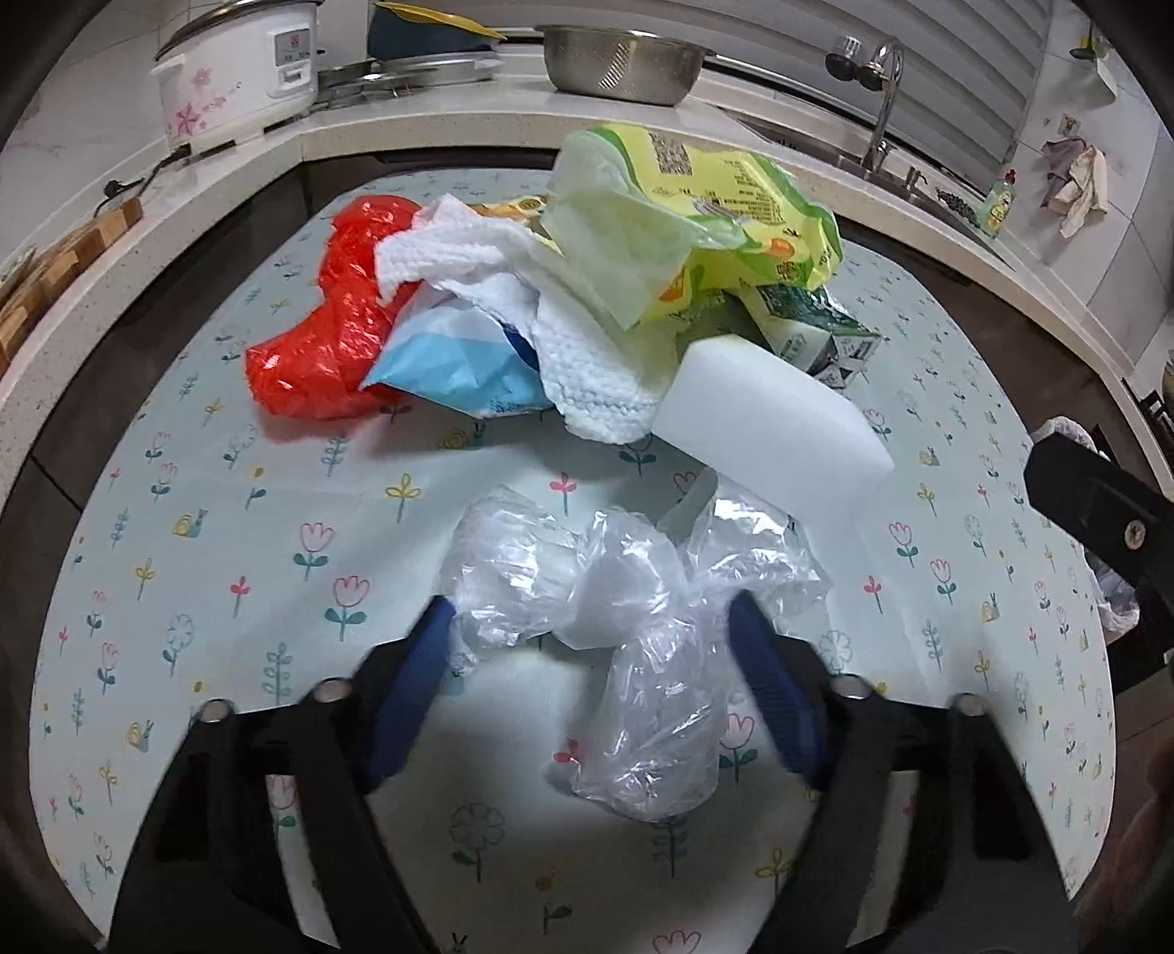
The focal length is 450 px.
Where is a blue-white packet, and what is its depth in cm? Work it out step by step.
Pixel: (454, 359)
Edge pixels: (452, 410), (481, 309)
Apparent size = √((481 − 452)² + (410 − 309)²) = 105 px
Real size ≈ 3.8 cm
Depth = focal length × real size ÷ apparent size = 450 × 3.8 ÷ 105 = 16.3 cm
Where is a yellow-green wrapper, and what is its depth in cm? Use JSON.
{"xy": [704, 220], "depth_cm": 12.0}
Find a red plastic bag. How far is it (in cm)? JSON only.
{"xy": [330, 315], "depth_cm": 15.7}
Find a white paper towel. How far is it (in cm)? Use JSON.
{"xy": [573, 322], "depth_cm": 15.4}
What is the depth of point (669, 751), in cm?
10.2
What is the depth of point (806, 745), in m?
0.06
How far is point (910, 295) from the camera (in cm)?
36.1
